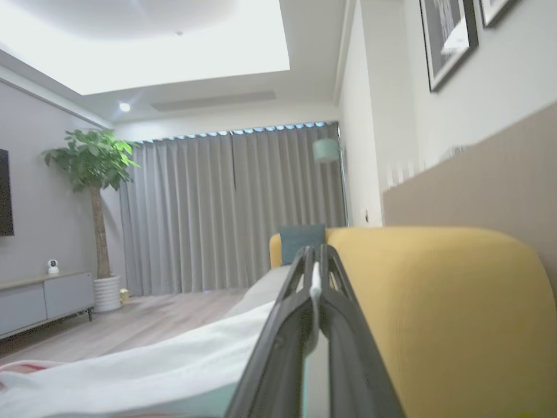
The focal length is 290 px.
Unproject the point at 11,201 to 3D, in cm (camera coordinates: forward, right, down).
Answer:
(258.6, -221.4, -6.0)

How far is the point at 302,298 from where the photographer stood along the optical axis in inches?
3.09

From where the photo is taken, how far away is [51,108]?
126.83 inches

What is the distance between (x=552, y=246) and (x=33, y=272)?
356.4 centimetres

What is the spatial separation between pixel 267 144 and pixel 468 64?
116.45 inches

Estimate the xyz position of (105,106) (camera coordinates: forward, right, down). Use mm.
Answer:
(3749, -2055, -1216)

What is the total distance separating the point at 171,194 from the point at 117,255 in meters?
1.02

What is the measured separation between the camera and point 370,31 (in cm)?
188.3

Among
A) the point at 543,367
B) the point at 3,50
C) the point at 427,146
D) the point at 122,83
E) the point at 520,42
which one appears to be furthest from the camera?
the point at 122,83

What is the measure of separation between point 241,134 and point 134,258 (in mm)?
2194

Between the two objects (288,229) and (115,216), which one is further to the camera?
(115,216)

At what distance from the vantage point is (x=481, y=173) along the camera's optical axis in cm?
67.3

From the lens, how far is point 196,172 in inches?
158.06

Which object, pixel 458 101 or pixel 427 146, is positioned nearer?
pixel 458 101

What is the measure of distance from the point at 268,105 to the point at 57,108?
2288 mm

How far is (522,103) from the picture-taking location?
0.84 meters

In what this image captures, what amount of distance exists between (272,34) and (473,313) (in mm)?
2889

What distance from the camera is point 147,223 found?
4039mm

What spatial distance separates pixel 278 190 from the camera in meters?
3.86

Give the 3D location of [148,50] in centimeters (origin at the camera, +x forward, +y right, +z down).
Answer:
(292.4, -120.6, -148.0)

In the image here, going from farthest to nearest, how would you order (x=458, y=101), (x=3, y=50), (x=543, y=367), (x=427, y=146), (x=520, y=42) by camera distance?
(x=3, y=50) > (x=427, y=146) > (x=458, y=101) > (x=520, y=42) > (x=543, y=367)

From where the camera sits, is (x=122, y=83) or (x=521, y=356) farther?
(x=122, y=83)

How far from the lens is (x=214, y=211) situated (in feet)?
12.91
